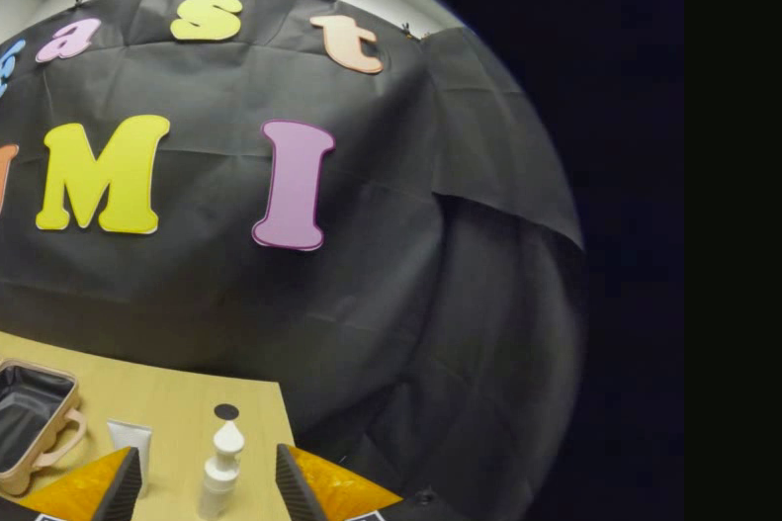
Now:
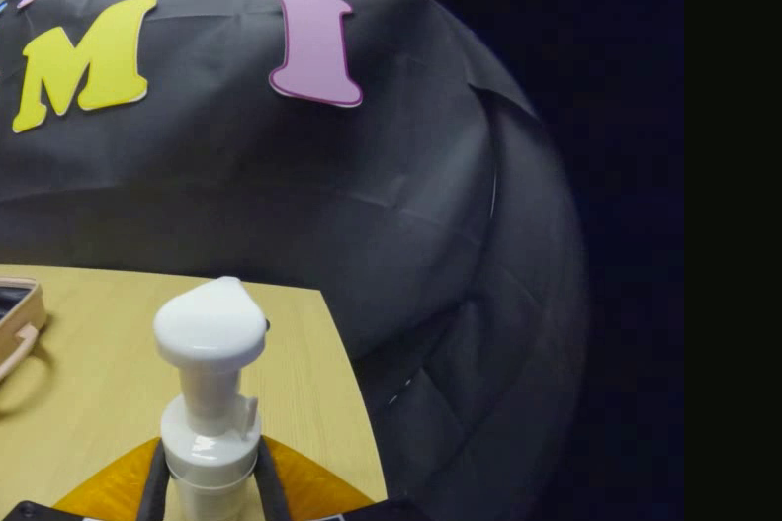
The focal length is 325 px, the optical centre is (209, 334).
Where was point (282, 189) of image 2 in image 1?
[254, 310]
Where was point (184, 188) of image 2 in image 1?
[181, 306]
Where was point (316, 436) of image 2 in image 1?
[269, 491]
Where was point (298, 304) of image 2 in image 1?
[259, 394]
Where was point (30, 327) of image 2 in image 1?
[73, 410]
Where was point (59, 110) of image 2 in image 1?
[81, 222]
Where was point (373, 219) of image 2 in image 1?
[322, 331]
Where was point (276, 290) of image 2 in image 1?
[244, 383]
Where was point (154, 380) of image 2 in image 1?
[164, 455]
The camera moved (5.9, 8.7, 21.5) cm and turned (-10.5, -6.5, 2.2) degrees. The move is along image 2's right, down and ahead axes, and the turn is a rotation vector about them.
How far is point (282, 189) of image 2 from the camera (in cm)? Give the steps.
In image 1: (254, 310)
Lens distortion: too large to triangulate
Estimated depth ≈ 52.7 cm
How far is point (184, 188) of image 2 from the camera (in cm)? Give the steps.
In image 1: (181, 306)
Lens distortion: too large to triangulate
Estimated depth ≈ 54.5 cm
